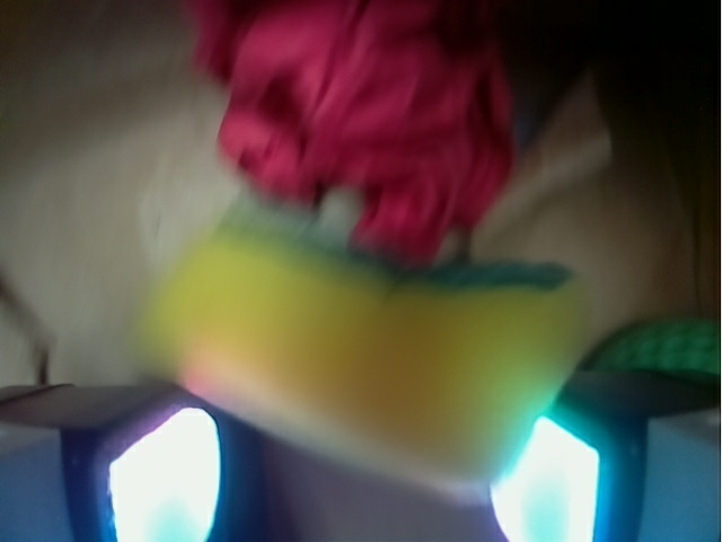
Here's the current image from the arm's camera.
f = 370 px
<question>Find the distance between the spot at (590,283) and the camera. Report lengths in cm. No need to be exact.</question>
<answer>8 cm.</answer>
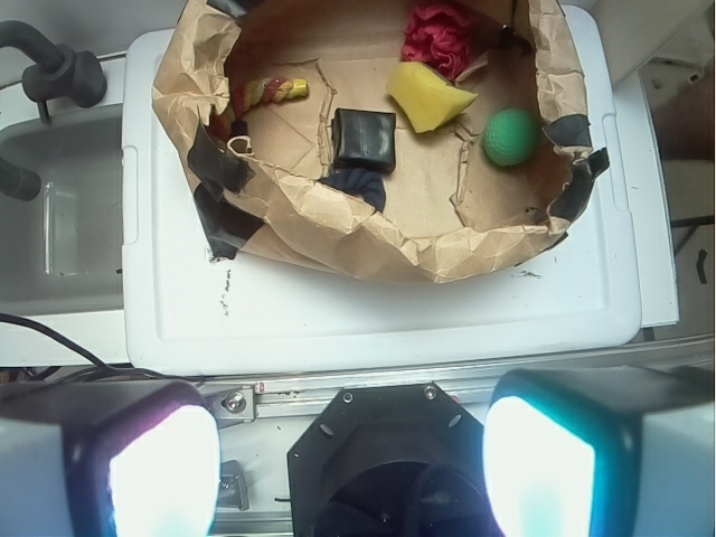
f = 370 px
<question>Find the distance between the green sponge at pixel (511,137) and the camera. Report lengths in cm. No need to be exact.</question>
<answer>27 cm.</answer>
